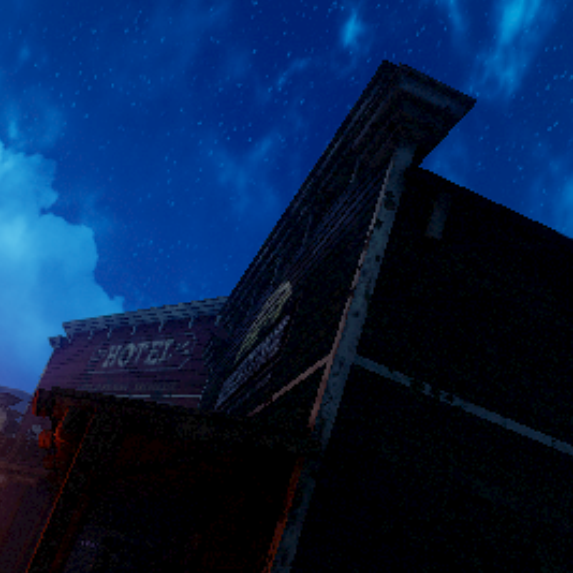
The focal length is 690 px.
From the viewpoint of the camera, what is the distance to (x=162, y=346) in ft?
89.4

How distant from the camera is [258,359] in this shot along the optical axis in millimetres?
10640

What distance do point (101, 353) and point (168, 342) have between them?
16.3ft

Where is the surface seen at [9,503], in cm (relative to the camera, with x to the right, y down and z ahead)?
(-1221, 953, 2864)

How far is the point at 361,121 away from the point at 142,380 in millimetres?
20502

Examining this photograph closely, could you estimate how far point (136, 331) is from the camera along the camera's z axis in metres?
29.3

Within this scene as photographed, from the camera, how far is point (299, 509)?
5.79 meters

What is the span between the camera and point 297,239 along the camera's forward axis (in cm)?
1165

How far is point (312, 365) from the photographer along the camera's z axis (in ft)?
23.6

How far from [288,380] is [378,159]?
8.97 feet

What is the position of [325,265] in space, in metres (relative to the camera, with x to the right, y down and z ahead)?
(0.45, -0.24, 8.79)

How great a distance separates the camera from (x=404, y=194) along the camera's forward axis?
737 cm

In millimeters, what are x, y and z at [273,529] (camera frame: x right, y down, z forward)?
(-133, 2201, 6025)

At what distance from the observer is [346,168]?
967cm

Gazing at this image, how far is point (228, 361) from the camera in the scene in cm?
1410
